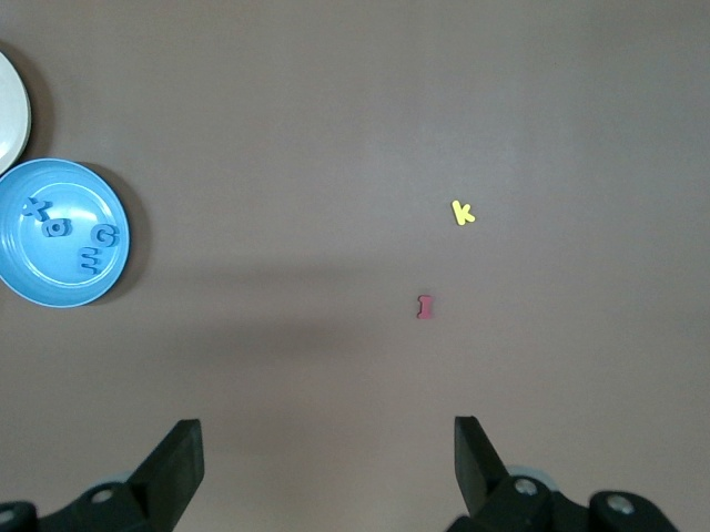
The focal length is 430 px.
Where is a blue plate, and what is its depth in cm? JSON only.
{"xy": [64, 241], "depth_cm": 58.3}
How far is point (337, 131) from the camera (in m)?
0.560
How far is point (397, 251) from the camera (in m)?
0.574
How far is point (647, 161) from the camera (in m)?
0.551
